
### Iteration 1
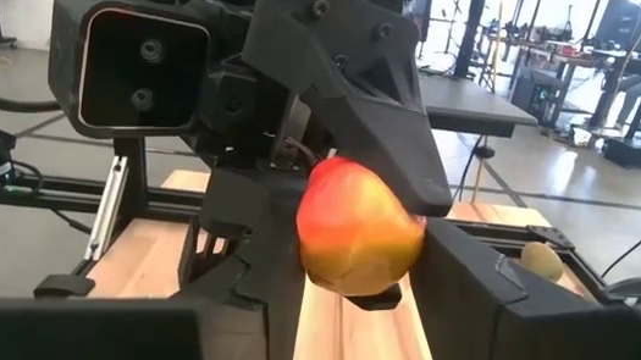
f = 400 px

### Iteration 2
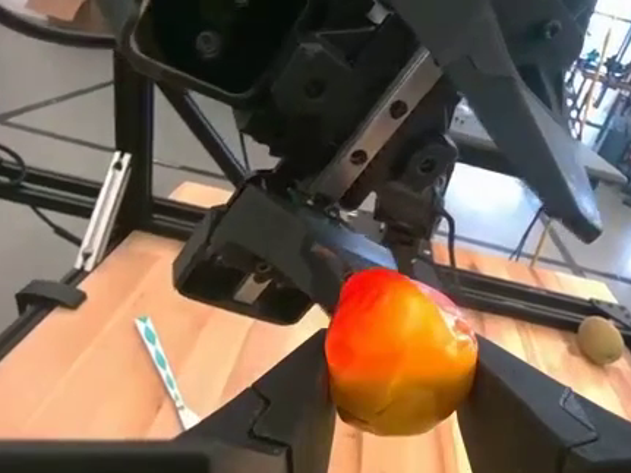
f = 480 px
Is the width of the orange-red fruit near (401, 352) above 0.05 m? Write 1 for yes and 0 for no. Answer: 0
